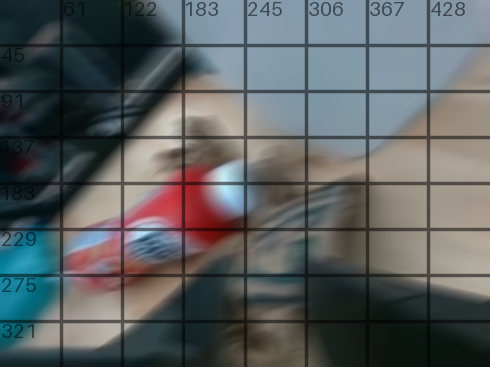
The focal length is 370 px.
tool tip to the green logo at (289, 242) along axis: 0.08m
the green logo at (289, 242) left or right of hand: right
